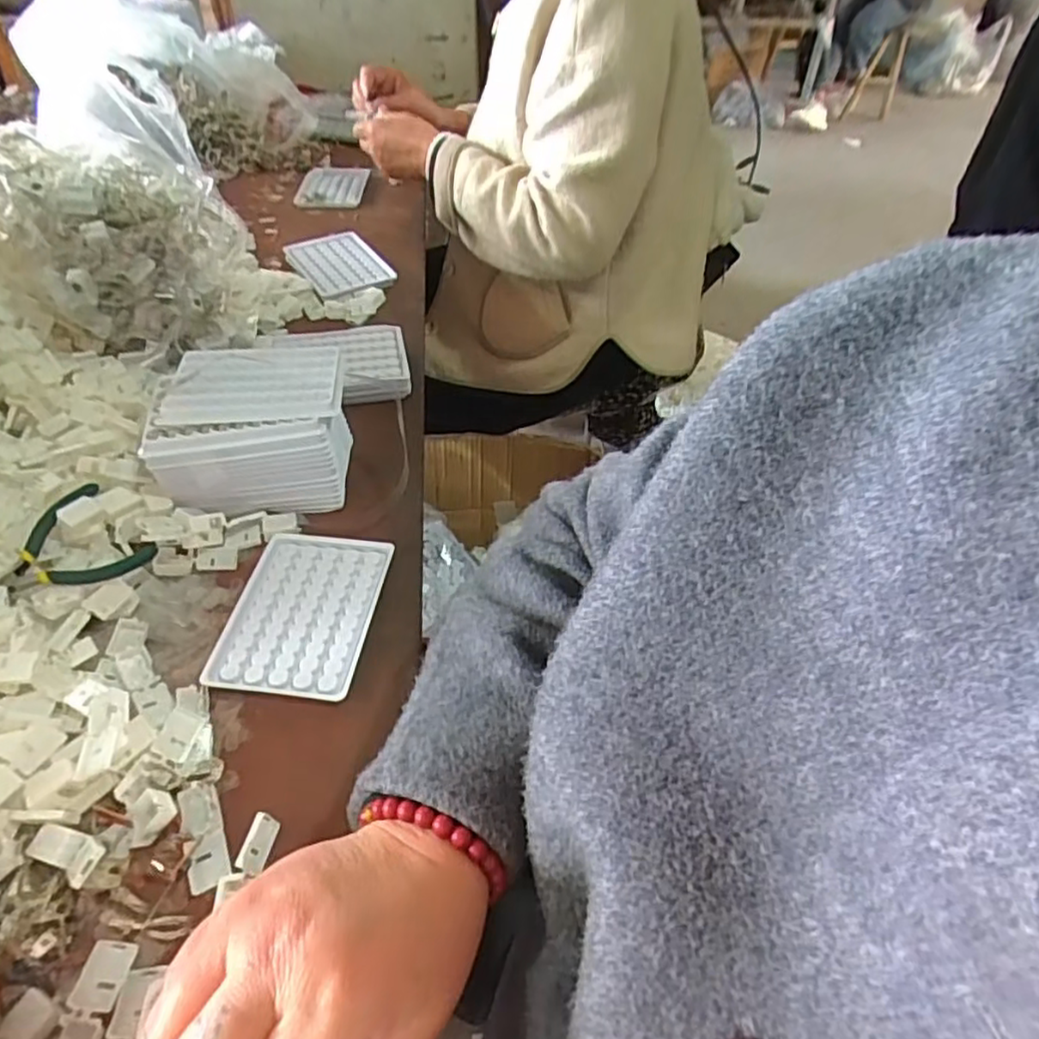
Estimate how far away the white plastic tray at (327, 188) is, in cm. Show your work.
Opposite edges: (298, 188), (365, 189)
True size: about 10.2 cm
Size in the image = sqrt((365 - 298)^2 + (189 - 188)^2) = 67 px
Focal length: about 660 px
Depth = focal length * true size / size in the image = 660 * 10.2 / 67 = 100.5 cm
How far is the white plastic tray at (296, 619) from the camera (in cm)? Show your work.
Opposite edges: (322, 536), (270, 694)
True size: about 11.4 cm
Size in the image = sqrt((322 - 270)^2 + (694 - 536)^2) = 166 px
Depth = focal length * true size / size in the image = 660 * 11.4 / 166 = 45.3 cm
